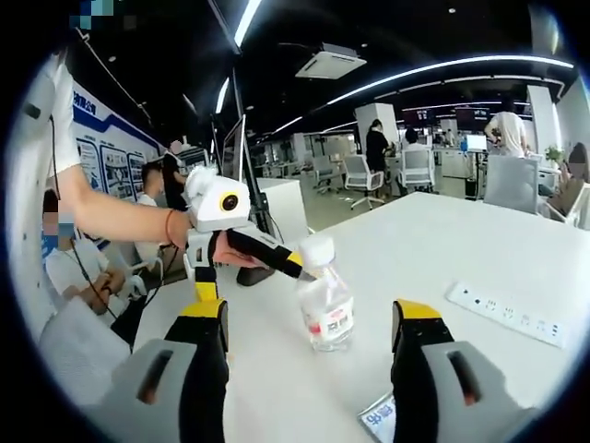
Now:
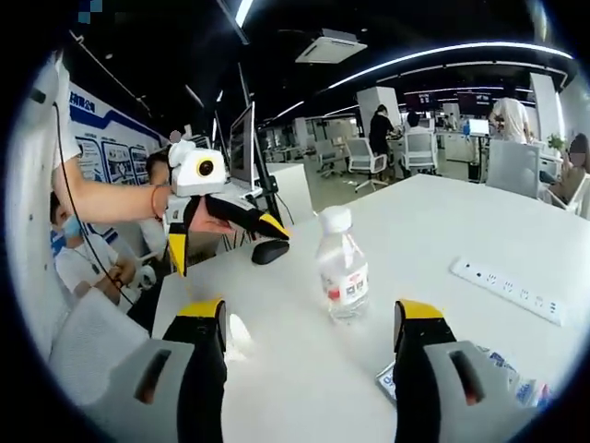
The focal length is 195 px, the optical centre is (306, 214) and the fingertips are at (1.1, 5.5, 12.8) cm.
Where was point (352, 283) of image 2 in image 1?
[334, 320]
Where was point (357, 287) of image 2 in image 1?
[340, 323]
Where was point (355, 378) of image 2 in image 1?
[337, 415]
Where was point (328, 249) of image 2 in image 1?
[309, 280]
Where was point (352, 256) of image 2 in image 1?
[334, 290]
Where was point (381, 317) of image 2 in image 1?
[367, 351]
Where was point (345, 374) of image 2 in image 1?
[325, 410]
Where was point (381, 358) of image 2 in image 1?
[364, 396]
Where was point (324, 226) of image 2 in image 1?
[303, 257]
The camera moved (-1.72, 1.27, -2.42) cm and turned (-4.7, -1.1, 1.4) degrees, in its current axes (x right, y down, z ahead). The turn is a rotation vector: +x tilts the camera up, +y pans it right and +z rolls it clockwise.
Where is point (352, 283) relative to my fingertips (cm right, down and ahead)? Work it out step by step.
In image 1: (334, 320)
Lens distortion: too large to triangulate
Depth ≈ 20.2 cm
Right of the camera ≈ 5.1 cm
Down from the camera ≈ 7.6 cm
From the fingertips = (right, down, depth) - fingertips = (5.1, 7.6, 20.2) - (1.1, 5.5, 12.8) = (4.0, 2.1, 7.4) cm
Between the fingers? no
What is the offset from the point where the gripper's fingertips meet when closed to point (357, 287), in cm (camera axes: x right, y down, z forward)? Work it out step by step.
In image 1: (340, 323)
Lens distortion: too large to triangulate
Depth ≈ 20.7 cm
Right of the camera ≈ 5.9 cm
Down from the camera ≈ 8.3 cm
From the fingertips = (right, down, depth) - fingertips = (5.9, 8.3, 20.7) - (1.1, 5.5, 12.8) = (4.8, 2.8, 7.9) cm
Between the fingers? no
